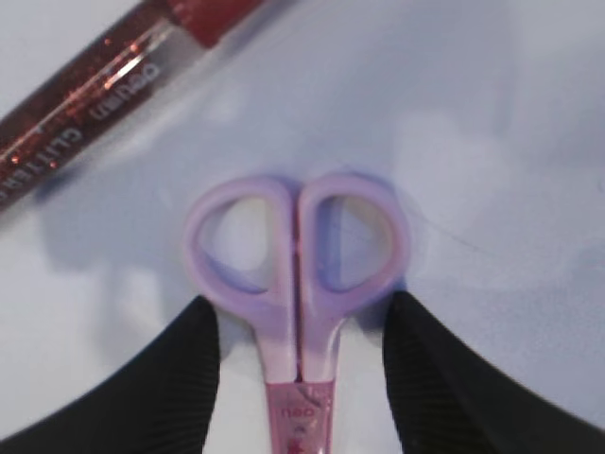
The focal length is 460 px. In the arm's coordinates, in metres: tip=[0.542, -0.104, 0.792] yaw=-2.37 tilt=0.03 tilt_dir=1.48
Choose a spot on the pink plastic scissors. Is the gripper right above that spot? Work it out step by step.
Pink plastic scissors: pixel (298, 274)
Where the gripper would land: (300, 306)
Error right in the image ≈ 0.000 m
Error up in the image ≈ 0.013 m
Image right, in the arm's axes = (cos(yaw), sin(yaw)) = (cos(-2.37), sin(-2.37)) = (-0.717, -0.697)
Image up, in the arm's axes = (-sin(yaw), cos(yaw)) = (0.697, -0.717)
Move = error right · image right + error up · image up = 0.000 · (-0.717, -0.697) + 0.013 · (0.697, -0.717) = (0.009, -0.009) m
New position = tip + move = (0.542, -0.104) + (0.009, -0.009) = (0.551, -0.113) m
Length of the move = √(0.009² + (-0.009)²) = 0.013 m
Lined up (within 0.02 m)? 0.013 < 0.02, so yes
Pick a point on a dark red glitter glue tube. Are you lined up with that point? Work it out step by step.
Dark red glitter glue tube: pixel (105, 90)
Where the gripper would land: (300, 306)
Error right in the image ≈ -0.037 m
Error up in the image ≈ 0.057 m
Image right, in the arm's axes = (cos(yaw), sin(yaw)) = (cos(-2.37), sin(-2.37)) = (-0.717, -0.697)
Image up, in the arm's axes = (-sin(yaw), cos(yaw)) = (0.697, -0.717)
Move = error right · image right + error up · image up = -0.037 · (-0.717, -0.697) + 0.057 · (0.697, -0.717) = (0.066, -0.015) m
New position = tip + move = (0.542, -0.104) + (0.066, -0.015) = (0.608, -0.119) m
Length of the move = √(0.066² + (-0.015)²) = 0.068 m
Lined up (within 0.02 m)? 0.068 ≥ 0.02, so no
